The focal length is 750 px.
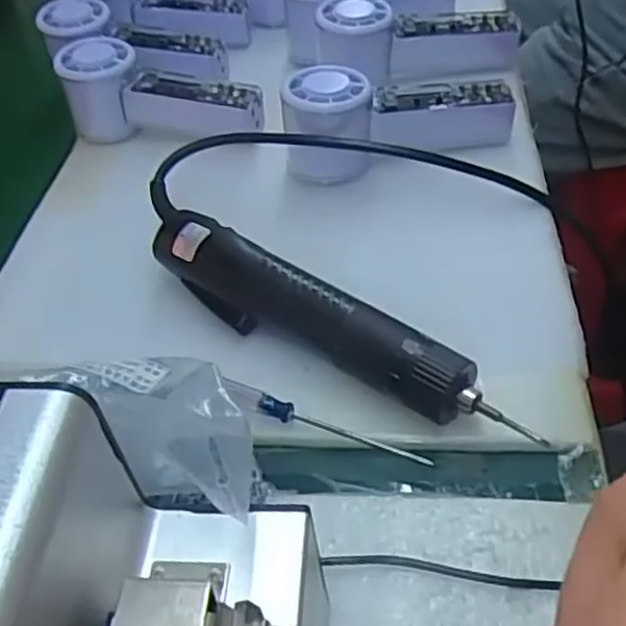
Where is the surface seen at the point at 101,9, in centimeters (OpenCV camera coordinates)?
(-17.4, -25.0, 61.9)

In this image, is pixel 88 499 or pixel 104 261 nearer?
pixel 88 499

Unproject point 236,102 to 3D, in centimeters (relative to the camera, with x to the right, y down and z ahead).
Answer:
(-5.4, -14.9, 53.3)

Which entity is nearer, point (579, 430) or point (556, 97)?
point (579, 430)

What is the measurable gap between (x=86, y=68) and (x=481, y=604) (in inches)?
17.33

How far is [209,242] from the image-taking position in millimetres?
418

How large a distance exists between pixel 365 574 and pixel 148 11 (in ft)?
1.766

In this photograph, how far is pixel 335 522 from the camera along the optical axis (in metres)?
0.327

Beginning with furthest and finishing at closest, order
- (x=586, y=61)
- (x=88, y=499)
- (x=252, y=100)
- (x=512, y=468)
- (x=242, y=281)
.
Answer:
(x=586, y=61) → (x=252, y=100) → (x=242, y=281) → (x=512, y=468) → (x=88, y=499)

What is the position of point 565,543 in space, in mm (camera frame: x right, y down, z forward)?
(103, 94, 308)

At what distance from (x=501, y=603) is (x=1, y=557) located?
0.197 m

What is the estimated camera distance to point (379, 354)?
35.5 centimetres

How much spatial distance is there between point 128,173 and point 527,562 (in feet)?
1.309

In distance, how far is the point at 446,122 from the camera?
499 millimetres

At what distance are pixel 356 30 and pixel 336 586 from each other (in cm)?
39.5

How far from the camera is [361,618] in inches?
11.73

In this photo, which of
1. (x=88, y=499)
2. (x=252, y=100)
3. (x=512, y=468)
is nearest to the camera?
(x=88, y=499)

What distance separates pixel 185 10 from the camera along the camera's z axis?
0.658 meters

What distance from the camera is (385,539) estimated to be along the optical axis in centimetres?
31.7

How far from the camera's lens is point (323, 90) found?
1.565 ft

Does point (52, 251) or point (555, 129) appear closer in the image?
point (52, 251)

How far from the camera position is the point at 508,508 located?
323mm

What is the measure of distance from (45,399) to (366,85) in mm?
338
